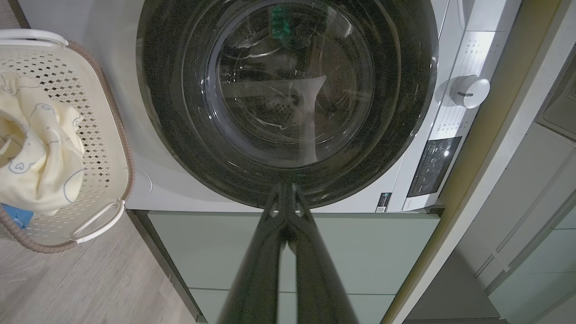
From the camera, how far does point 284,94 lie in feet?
1.425

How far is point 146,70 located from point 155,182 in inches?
11.99

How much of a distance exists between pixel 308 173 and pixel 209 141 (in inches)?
8.33

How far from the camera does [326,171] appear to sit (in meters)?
0.455

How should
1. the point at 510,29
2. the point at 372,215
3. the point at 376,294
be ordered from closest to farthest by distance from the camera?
the point at 510,29 → the point at 372,215 → the point at 376,294

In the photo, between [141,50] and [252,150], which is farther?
[252,150]

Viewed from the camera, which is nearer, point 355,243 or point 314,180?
point 314,180

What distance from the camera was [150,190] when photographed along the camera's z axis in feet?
1.891

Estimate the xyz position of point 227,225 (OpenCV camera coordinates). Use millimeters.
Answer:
(-168, 196, 636)

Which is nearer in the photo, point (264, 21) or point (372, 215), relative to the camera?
point (264, 21)

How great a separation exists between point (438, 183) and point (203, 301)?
1.052 meters

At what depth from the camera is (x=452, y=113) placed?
398mm

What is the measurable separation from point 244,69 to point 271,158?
0.182 meters

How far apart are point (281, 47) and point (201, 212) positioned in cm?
47.5

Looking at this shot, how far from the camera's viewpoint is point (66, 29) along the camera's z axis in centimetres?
36.0

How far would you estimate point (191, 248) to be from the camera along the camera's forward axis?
2.387ft

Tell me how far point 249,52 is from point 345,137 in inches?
9.57

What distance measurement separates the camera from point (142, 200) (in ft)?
1.976

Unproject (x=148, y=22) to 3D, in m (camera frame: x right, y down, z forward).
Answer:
(-0.205, -0.202, 0.321)

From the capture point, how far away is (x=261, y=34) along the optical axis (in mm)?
378

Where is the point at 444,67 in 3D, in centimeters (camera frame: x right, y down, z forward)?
(26.3, -14.9, 35.4)

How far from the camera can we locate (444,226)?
1.707 feet

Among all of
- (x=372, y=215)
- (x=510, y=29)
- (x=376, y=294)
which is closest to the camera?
(x=510, y=29)
